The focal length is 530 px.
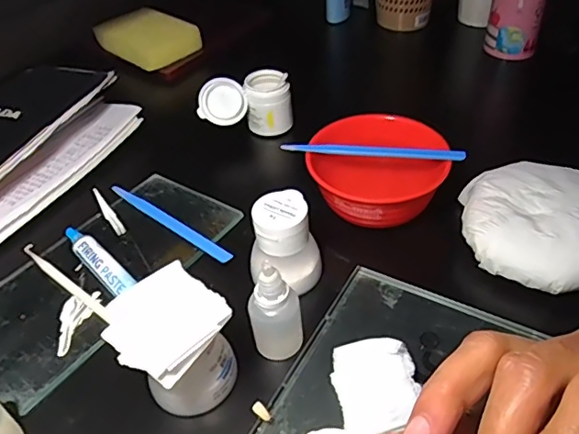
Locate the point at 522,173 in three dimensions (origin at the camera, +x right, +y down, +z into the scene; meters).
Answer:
(0.180, -0.033, 0.394)

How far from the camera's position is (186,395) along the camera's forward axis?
0.314 metres

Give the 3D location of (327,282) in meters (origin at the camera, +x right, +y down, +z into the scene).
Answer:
(0.028, 0.047, 0.387)

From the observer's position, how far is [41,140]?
0.456m

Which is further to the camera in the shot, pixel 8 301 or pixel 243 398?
pixel 8 301

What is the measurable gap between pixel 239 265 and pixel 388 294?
0.110 meters

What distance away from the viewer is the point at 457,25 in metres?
0.693

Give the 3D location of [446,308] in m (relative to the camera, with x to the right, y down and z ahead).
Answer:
(0.108, 0.063, 0.356)

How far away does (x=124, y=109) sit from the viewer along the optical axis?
53.4 centimetres

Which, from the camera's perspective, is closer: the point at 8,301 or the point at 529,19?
the point at 8,301

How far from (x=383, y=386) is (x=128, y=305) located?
0.488ft

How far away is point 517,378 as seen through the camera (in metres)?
0.176

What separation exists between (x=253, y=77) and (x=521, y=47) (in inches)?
12.55

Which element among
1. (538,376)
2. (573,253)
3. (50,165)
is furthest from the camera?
(50,165)

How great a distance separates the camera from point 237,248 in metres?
0.408

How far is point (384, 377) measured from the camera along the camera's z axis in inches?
12.04

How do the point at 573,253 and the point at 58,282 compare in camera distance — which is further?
the point at 58,282

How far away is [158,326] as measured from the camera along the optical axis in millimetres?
292

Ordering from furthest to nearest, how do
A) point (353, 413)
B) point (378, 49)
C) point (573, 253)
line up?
point (378, 49)
point (573, 253)
point (353, 413)

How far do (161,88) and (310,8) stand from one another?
1.141ft

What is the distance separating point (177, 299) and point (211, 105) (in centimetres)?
25.1

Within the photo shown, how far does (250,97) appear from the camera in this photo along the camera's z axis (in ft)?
1.656

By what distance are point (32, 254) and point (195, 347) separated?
0.204 m
